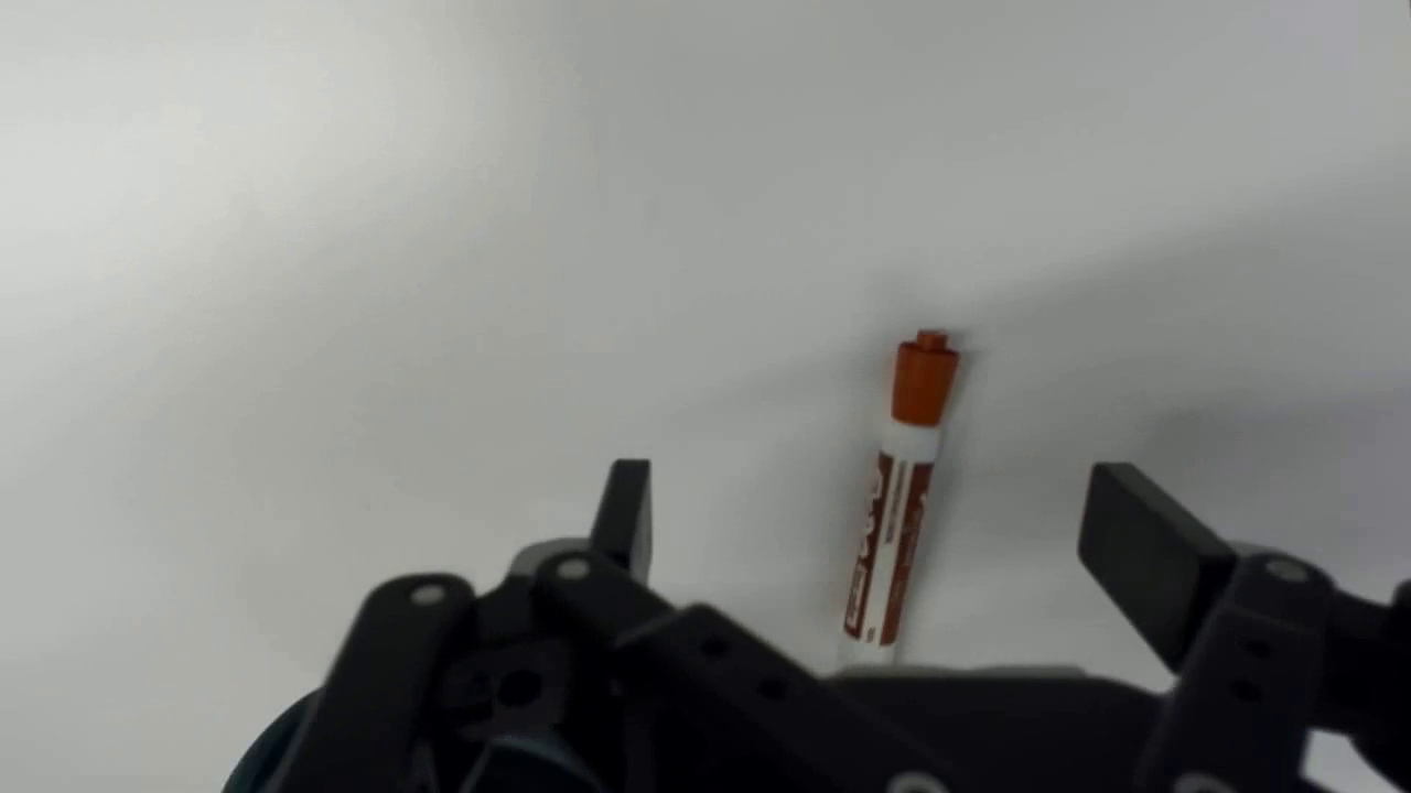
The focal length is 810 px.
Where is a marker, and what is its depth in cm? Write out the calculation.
Location: (928, 361)
Opposite edges: (870, 493), (925, 505)
Size in pixels = √((925 - 870)² + (505 - 493)²) = 56 px
Real size ≈ 1.8 cm
Distance from the camera = focal length · real size / size in pixels = 810 · 1.8 / 56 = 26.0 cm
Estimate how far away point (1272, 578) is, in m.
0.113
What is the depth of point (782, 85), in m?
0.237
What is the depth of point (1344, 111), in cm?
23.4
